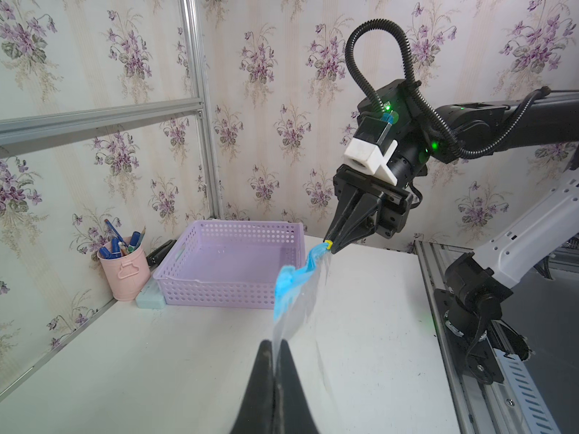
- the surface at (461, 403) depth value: 41.4 centimeters
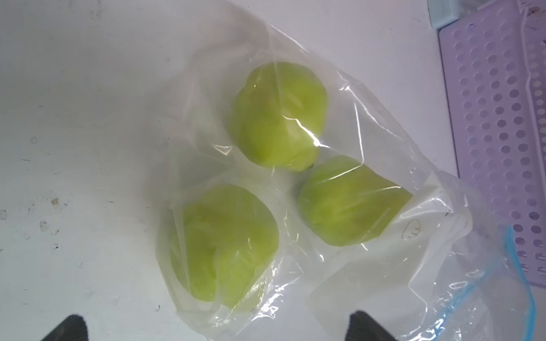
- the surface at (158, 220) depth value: 19.4 centimeters
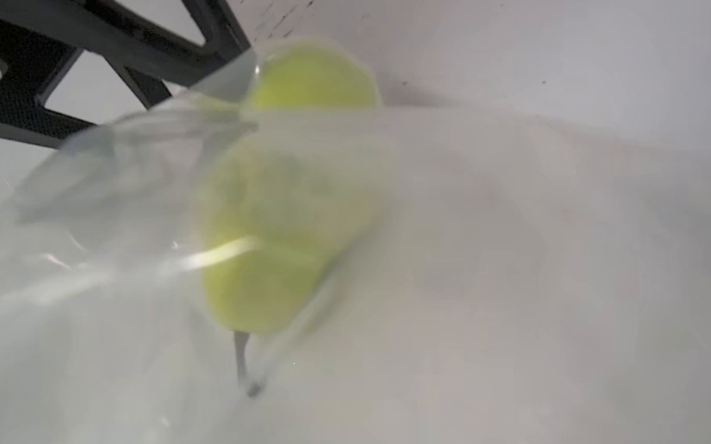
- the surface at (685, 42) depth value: 21.3 centimeters
